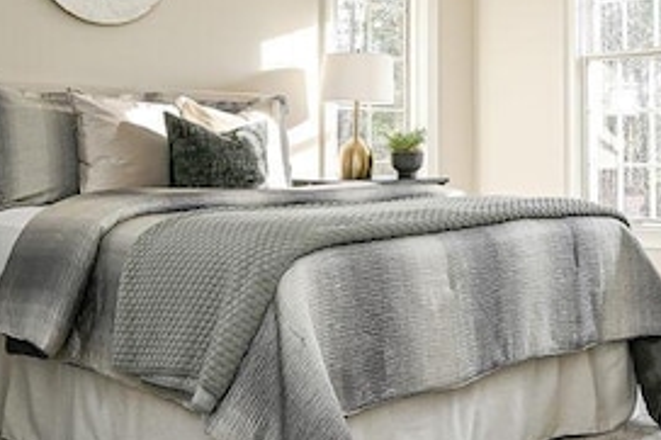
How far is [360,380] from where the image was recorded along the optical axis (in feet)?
7.70

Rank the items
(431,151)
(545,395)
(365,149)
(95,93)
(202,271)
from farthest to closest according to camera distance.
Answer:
(431,151) → (365,149) → (95,93) → (545,395) → (202,271)

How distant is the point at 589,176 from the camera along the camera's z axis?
18.4 feet

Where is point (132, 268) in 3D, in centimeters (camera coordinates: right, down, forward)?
(-49, 12, 255)

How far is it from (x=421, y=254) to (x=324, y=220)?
273 mm

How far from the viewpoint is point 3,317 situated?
115 inches

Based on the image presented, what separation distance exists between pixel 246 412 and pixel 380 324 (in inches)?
16.0

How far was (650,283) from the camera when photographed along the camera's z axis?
3096mm

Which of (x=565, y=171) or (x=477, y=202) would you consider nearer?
(x=477, y=202)

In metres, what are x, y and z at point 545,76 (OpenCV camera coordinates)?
(1.30, -0.87, 5.71)

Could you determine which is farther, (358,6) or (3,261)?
(358,6)

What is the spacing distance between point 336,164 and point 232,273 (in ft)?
10.2

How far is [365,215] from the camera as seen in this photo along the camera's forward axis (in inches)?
105

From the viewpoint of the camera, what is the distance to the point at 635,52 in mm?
5302

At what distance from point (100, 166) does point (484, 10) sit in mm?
3155

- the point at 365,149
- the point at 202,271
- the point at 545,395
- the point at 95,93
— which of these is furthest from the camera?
the point at 365,149

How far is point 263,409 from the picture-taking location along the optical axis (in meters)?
2.18

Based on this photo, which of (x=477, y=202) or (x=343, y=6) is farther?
(x=343, y=6)

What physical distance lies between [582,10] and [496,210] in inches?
122

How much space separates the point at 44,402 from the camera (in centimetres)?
303

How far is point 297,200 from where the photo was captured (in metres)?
3.21

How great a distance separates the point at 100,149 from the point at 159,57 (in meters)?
1.02

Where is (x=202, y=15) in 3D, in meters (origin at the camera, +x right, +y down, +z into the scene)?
(-0.62, -1.00, 4.73)
